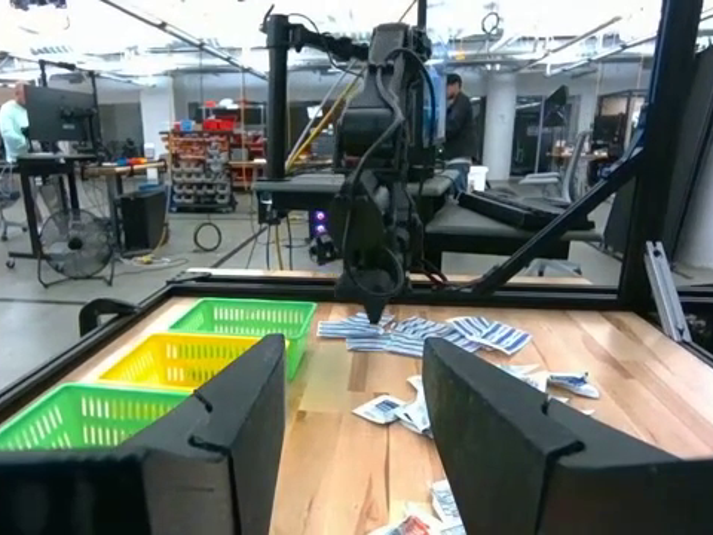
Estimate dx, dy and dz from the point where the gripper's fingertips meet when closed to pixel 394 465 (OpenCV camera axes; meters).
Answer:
(0.028, 0.135, 0.267)

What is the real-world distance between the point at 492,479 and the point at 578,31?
5.247 metres

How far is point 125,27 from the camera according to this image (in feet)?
14.239

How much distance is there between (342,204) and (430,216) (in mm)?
634

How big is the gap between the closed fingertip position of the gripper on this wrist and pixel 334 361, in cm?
44.8

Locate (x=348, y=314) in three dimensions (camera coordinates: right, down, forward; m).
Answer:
(-0.013, 0.065, 0.673)

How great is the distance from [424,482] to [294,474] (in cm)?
9.7

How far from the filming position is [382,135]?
51.3 cm

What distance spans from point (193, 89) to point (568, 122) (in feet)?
12.330

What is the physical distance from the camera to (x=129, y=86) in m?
4.899

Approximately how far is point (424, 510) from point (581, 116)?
201.27 inches

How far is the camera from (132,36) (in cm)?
443.9

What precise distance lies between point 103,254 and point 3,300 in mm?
802

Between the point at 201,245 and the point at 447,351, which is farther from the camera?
the point at 201,245

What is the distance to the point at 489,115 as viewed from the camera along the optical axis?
503.4 cm

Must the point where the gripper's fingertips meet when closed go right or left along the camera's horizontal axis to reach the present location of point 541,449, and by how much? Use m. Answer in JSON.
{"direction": "right", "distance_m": 0.023}

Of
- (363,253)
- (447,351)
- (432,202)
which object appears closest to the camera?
(447,351)

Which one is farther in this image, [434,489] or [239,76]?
[239,76]

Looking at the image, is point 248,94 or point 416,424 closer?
point 416,424

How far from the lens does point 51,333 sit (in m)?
2.478

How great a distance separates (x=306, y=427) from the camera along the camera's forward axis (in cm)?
42.3

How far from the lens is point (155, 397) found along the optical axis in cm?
36.4

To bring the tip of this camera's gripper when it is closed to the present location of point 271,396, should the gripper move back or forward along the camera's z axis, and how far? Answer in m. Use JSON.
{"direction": "back", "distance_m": 0.030}

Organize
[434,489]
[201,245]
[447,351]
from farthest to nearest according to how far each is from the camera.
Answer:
[201,245] > [434,489] > [447,351]

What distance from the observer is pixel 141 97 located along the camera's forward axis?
4.939 metres

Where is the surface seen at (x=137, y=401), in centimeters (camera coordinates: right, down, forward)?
(-17.4, 10.7, 36.7)

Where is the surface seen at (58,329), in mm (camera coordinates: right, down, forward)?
(-1661, 344, 2529)
